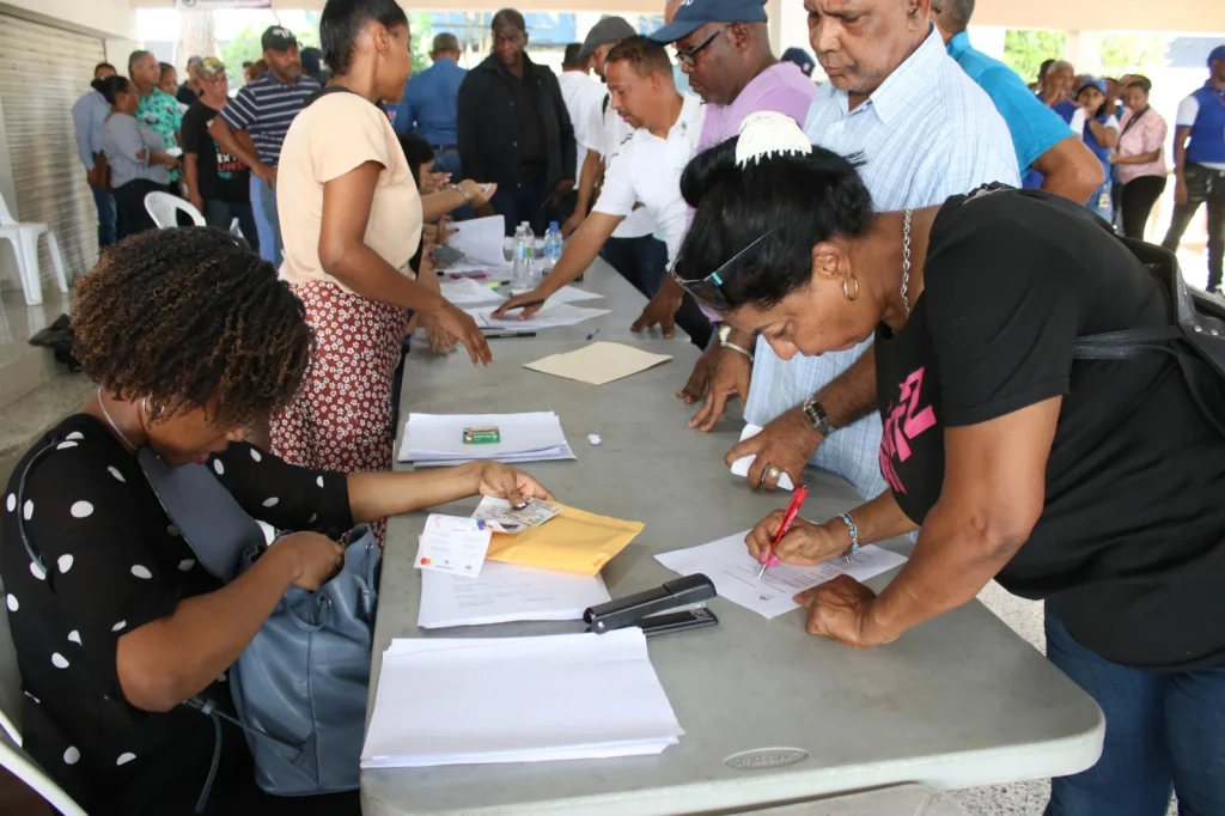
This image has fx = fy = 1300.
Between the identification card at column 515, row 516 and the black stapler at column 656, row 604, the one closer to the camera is the black stapler.
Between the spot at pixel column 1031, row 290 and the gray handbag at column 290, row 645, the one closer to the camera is the spot at pixel column 1031, row 290.
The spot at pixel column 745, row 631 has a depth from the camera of 5.0 feet.
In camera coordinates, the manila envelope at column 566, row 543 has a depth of 5.6 feet.
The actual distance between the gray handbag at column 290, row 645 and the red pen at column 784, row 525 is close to 2.1 feet.
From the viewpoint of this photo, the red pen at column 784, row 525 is 5.5 feet away.
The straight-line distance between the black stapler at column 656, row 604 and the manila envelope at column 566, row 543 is 0.6 feet.
